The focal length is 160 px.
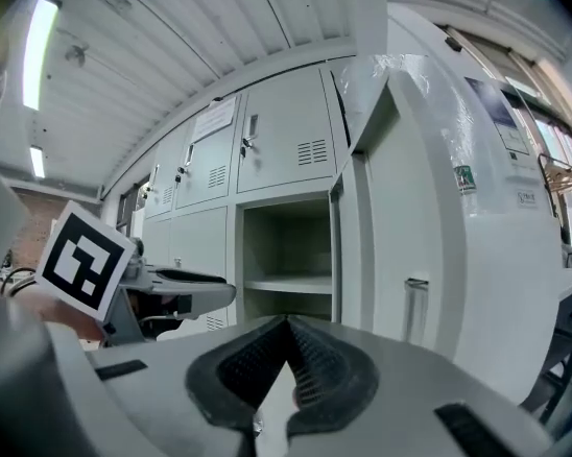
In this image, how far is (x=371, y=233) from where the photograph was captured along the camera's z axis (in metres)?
0.166

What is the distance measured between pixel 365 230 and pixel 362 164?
8.3 centimetres

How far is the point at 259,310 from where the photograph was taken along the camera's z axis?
47.5 cm

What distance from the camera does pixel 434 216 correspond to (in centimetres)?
6.7

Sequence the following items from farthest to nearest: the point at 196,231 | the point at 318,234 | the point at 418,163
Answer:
the point at 318,234 > the point at 196,231 > the point at 418,163

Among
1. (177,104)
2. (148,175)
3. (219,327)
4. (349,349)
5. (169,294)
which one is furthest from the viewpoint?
(148,175)

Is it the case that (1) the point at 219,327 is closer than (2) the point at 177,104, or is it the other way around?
(1) the point at 219,327

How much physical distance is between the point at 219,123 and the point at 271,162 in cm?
30.9

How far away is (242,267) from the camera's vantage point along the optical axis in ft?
1.309

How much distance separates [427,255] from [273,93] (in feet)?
1.919

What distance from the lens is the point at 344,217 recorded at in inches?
10.71

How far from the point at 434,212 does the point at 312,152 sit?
0.329m

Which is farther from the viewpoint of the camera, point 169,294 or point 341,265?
point 341,265

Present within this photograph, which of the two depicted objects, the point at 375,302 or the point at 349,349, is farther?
the point at 375,302

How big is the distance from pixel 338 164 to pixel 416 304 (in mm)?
311

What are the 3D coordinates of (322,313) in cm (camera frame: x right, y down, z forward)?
(16.1, 38.2, 64.3)

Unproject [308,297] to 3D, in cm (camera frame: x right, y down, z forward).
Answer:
(10.1, 31.5, 67.3)

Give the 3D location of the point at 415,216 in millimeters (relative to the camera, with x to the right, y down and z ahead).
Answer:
(88, -9, 89)

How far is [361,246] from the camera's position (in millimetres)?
167

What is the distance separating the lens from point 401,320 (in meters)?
0.097

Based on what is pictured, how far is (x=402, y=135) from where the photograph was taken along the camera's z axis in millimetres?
93

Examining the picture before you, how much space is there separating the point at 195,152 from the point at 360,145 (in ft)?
1.890

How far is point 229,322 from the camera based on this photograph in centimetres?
36.8
